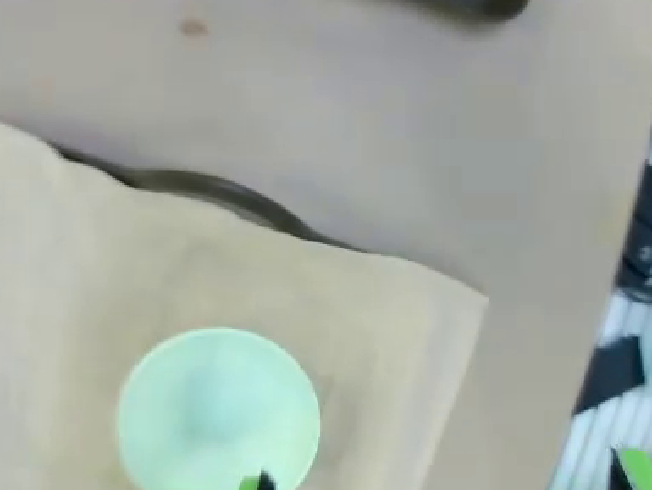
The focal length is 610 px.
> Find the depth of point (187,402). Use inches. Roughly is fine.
14 in
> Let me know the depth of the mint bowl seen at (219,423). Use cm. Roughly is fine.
36 cm
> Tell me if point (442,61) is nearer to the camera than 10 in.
No
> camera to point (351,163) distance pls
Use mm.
398 mm
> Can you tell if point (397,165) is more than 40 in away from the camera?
No
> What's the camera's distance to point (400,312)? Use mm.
382 mm
